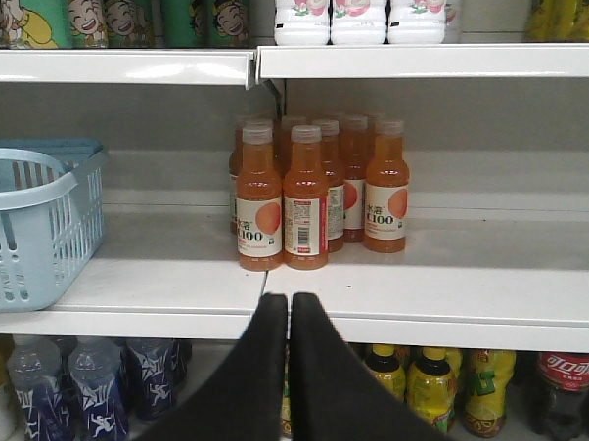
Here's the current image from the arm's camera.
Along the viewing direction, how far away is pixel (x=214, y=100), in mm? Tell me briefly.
Looks like 835 mm.
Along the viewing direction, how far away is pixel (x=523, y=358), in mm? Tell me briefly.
Looks like 821 mm.
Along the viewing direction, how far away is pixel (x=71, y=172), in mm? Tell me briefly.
Looks like 578 mm.
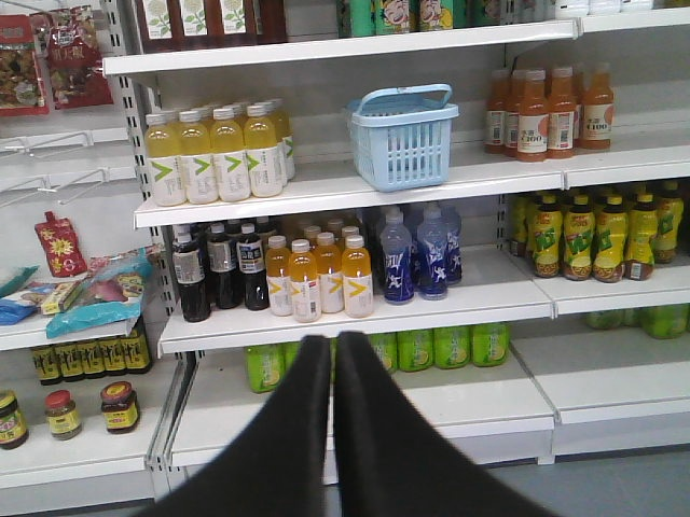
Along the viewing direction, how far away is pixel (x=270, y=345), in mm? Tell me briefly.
Looks like 1341 mm.
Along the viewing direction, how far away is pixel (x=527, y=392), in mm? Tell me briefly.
Looks like 1309 mm.
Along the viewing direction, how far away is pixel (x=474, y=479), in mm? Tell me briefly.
Looks like 75 mm.
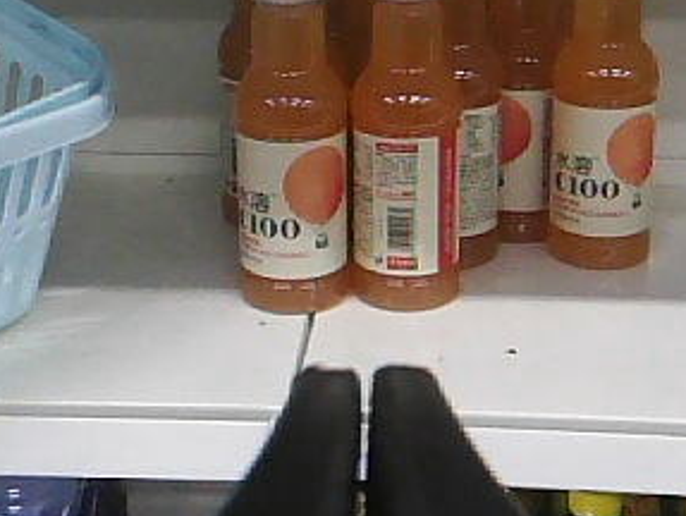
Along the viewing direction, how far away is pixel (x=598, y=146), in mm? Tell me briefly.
Looks like 697 mm.
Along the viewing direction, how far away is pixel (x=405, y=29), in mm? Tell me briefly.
Looks like 629 mm.
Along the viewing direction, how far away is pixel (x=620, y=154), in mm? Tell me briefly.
Looks like 698 mm.
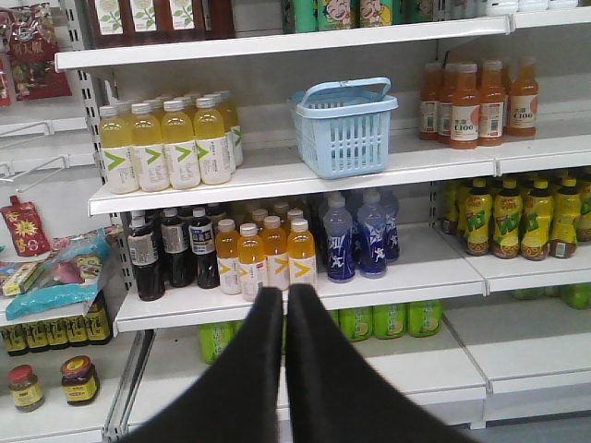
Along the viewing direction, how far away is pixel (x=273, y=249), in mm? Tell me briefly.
Looks like 1081 mm.
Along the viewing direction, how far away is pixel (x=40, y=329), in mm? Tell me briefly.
Looks like 1360 mm.
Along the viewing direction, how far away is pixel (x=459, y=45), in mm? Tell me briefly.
Looks like 1258 mm.
